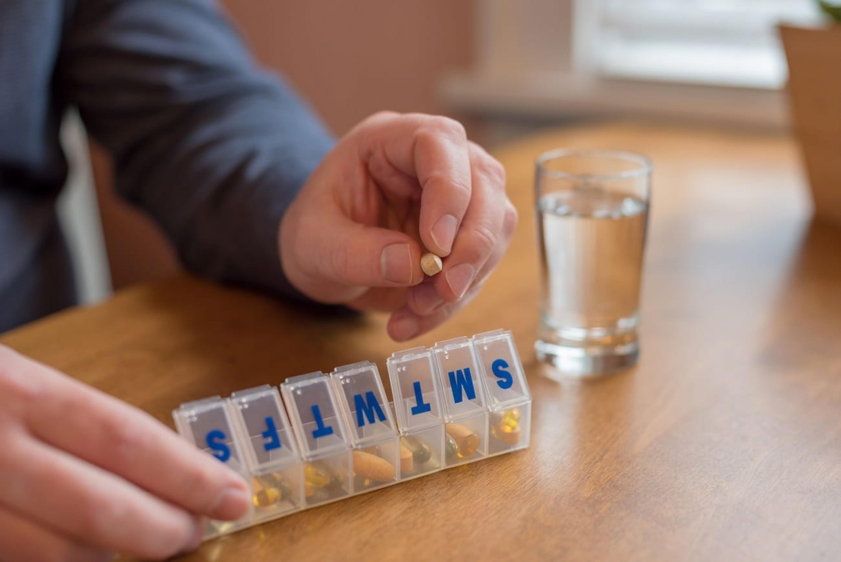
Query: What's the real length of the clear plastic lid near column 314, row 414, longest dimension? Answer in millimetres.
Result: Approx. 34 mm.
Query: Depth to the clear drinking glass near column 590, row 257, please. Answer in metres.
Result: Approx. 0.605 m.
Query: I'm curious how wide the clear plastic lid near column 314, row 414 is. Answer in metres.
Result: Approx. 0.020 m.
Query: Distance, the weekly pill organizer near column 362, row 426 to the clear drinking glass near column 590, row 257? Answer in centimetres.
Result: Approx. 15.9 cm.
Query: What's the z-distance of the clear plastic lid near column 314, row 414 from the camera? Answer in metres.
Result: Approx. 0.506 m.
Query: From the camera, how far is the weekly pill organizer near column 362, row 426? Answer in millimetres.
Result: Approx. 512 mm.
